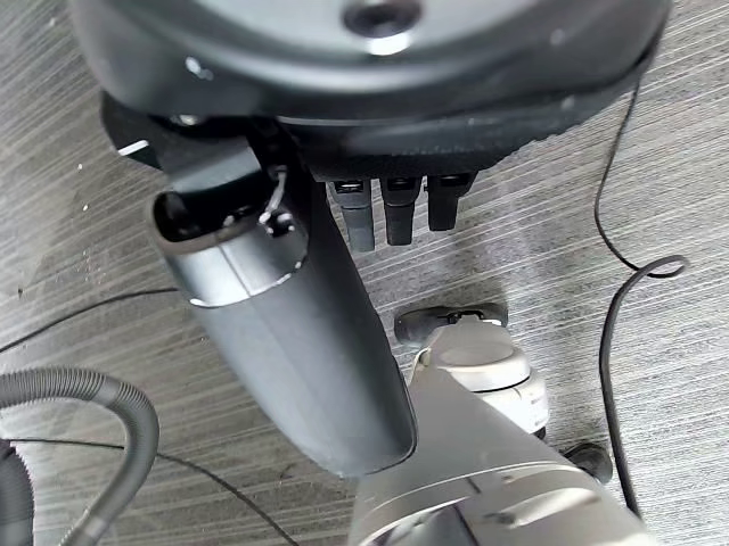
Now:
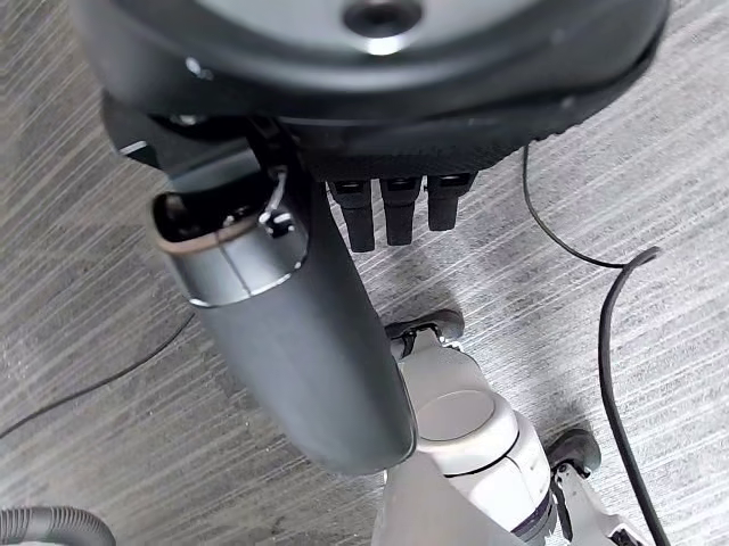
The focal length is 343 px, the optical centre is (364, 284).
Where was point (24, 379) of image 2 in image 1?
[99, 284]
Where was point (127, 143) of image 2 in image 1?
on the gripper
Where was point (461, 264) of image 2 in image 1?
[518, 265]
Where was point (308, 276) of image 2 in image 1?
on the gripper
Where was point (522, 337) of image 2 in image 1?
[561, 345]
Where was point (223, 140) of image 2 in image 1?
on the gripper
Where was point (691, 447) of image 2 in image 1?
[706, 493]
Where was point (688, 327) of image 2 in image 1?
[727, 372]
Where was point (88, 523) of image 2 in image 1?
[144, 405]
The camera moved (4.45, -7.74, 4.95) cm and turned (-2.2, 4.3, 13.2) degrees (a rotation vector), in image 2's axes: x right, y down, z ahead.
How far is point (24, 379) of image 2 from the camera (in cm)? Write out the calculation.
Match in image 1: (99, 284)
Lens distortion: small
Corrected for the turn = (99, 284) rotated by (2.2, -4.3, -13.2) degrees = (62, 338)
Disparity in y = 338 − 379 = -41 px
Pixels from centre = 338 − 284 = 54 px
Depth = (focal length × move down − pixels from centre × move ahead) ÷ disparity = (343 × (-7.74) − 54 × 4.95) ÷ (-41) = (-2654.82 − 267.3) ÷ (-41) = -2922.12 ÷ (-41) = 71.3 cm
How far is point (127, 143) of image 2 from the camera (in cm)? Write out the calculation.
Match in image 1: it moves with the camera, so can't triangulate
Depth ≈ 5.3 cm
